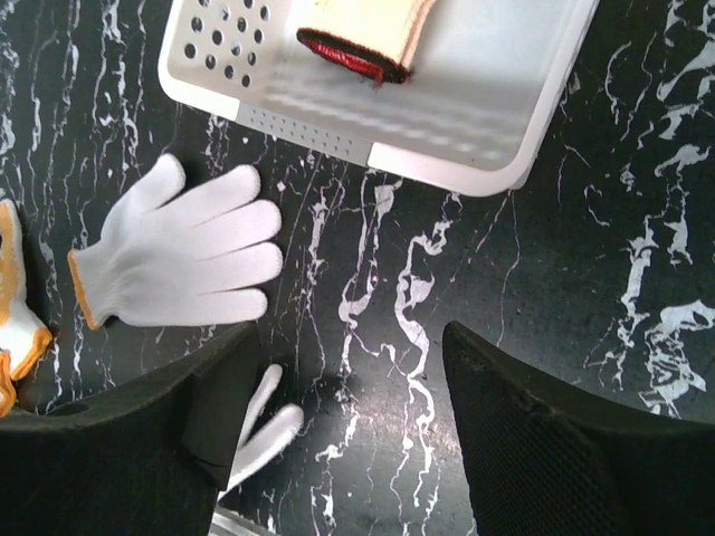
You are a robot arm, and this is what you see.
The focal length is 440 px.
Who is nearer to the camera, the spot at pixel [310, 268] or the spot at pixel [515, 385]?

The spot at pixel [515, 385]

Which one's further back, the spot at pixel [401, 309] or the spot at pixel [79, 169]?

The spot at pixel [79, 169]

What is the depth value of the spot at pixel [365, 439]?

0.290 metres

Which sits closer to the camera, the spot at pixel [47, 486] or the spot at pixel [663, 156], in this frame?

The spot at pixel [47, 486]

